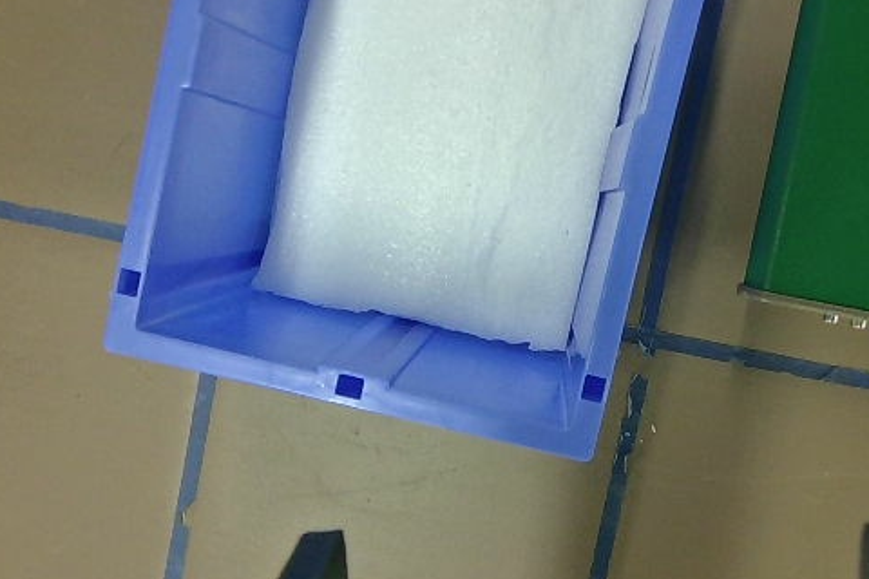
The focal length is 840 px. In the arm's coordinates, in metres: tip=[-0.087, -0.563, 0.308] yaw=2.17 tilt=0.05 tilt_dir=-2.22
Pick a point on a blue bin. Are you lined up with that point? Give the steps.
Blue bin: at (187, 308)
Going straight down, the gripper lands at: (564, 323)
Offset right in the picture ≈ -0.167 m
Offset up in the picture ≈ 0.020 m
Picture right, in the arm's axes = (cos(yaw), sin(yaw)) = (cos(2.17), sin(2.17)) = (-0.564, 0.826)
Picture up, in the arm's axes = (-sin(yaw), cos(yaw)) = (-0.826, -0.564)
Move = offset right × picture right + offset up × picture up = -0.167 × (-0.564, 0.826) + 0.020 × (-0.826, -0.564) = (0.078, -0.149) m
New position = tip + move = (-0.087, -0.563) + (0.078, -0.149) = (-0.009, -0.712) m
Length of the move = √(0.078² + (-0.149)²) = 0.168 m
Lined up (within 0.02 m)? 0.168 ≥ 0.02, so no
